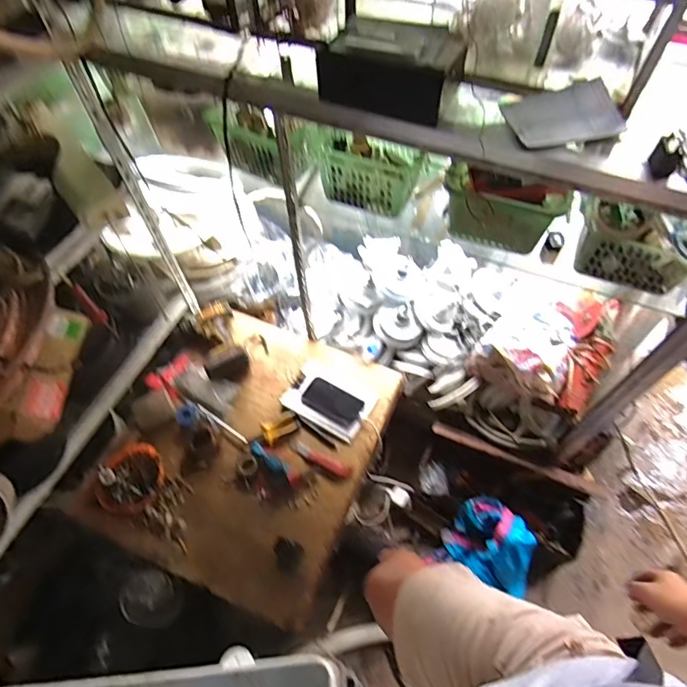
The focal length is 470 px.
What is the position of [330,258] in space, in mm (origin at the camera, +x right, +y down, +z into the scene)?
(-43, -296, 1604)

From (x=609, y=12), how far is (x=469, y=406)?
946 mm

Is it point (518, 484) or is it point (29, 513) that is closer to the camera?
point (29, 513)

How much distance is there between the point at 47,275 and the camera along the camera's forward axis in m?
0.84

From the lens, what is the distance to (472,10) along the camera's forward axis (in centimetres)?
72.2

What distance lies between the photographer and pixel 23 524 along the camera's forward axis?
1102mm

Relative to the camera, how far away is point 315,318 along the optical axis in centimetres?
143.0

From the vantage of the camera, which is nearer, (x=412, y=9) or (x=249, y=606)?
(x=412, y=9)

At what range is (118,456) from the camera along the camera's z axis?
1.13 m

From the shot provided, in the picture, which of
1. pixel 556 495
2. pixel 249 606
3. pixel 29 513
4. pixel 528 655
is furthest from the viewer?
pixel 556 495

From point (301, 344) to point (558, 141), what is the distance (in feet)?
3.05

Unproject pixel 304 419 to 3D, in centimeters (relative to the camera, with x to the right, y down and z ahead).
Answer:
(-10.1, 19.6, 120.9)

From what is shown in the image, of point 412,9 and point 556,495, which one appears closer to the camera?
point 412,9

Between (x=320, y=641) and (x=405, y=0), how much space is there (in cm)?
142.4

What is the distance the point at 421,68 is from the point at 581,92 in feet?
0.77

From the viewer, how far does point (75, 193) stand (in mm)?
863

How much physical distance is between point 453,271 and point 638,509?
90.7 cm

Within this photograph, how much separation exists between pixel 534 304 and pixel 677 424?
2.411 ft

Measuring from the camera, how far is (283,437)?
118.2 centimetres

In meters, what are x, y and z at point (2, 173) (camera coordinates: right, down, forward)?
(-0.655, -0.326, 0.904)

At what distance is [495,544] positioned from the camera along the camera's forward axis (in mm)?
1199

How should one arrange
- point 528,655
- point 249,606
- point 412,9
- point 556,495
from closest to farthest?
point 528,655 → point 412,9 → point 249,606 → point 556,495

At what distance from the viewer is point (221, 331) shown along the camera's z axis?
1.32 m
